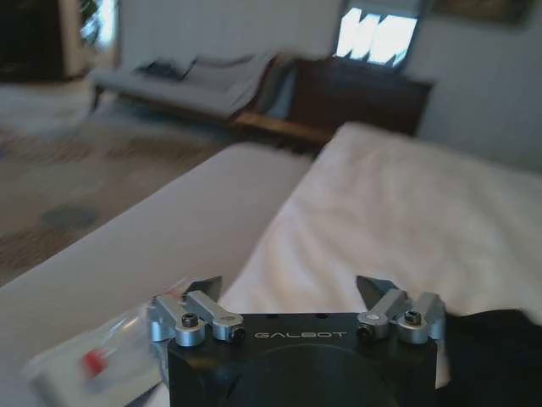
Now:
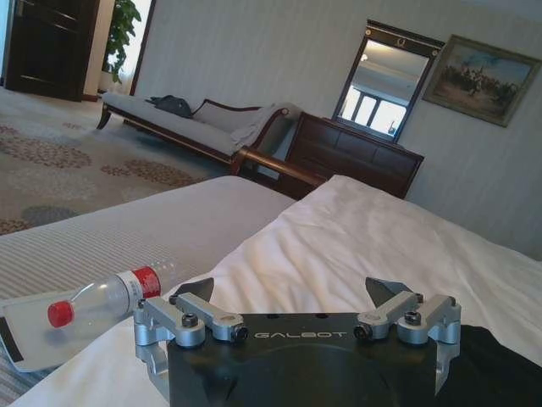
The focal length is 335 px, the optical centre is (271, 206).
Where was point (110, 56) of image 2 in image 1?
[83, 28]
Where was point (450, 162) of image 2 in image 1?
[463, 83]
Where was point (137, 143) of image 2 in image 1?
[134, 119]
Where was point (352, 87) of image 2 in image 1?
[347, 18]
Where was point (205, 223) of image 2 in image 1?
[217, 211]
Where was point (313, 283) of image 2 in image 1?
[335, 291]
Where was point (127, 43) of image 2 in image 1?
[97, 10]
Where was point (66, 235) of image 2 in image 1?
[83, 259]
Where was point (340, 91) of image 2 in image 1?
[333, 23]
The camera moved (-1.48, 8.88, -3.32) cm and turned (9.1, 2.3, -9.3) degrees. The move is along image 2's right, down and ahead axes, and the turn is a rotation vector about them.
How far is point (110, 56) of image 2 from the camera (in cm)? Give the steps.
Same point in image 1: (83, 28)
Lens distortion: small
With the camera's turn undone = (83, 28) rotated by (-9.1, -2.3, 9.3) degrees = (105, 62)
Shift in y = 62 − 56 = 6 px, too small to triangulate
Depth by eye ≈ 463.5 cm
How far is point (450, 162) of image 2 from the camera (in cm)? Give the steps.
Same point in image 1: (463, 83)
Lens distortion: small
With the camera's turn undone = (463, 83) rotated by (-9.1, -2.3, 9.3) degrees = (451, 171)
Shift in y = 171 − 162 = 9 px, too small to triangulate
Depth by eye ≈ 314.9 cm
